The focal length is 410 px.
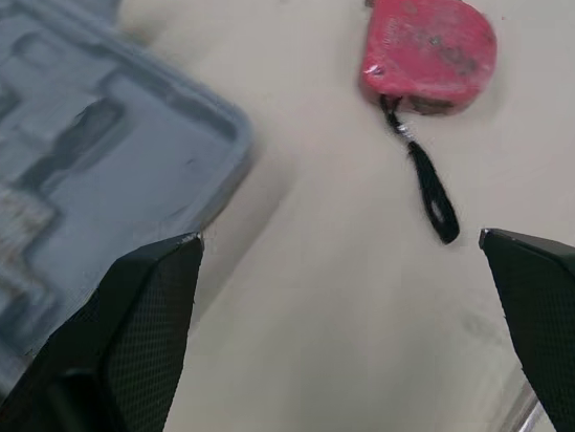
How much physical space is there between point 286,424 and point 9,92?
0.174 m

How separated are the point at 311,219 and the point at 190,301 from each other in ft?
0.253

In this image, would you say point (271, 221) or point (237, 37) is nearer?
point (271, 221)

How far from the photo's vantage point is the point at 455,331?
0.147 meters

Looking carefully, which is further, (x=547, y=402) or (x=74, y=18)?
(x=74, y=18)

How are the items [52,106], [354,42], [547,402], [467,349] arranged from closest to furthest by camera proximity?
1. [547,402]
2. [467,349]
3. [52,106]
4. [354,42]

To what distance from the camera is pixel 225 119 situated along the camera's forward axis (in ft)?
0.531

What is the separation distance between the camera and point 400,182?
0.550 feet

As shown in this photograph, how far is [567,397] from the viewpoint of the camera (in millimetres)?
69

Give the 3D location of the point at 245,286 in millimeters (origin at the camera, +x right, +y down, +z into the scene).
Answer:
(-15, 26, 153)

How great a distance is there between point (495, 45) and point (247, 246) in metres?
0.140

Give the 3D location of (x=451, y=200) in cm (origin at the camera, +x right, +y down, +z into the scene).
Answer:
(6.7, -0.6, 16.4)

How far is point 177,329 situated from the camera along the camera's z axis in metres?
0.085

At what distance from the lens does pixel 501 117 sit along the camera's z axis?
177 mm

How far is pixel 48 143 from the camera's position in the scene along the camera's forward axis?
0.166m

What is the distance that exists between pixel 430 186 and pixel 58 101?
15.8cm

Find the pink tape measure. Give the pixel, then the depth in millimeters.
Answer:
(429, 48), 175 millimeters

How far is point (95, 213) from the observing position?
0.160 meters
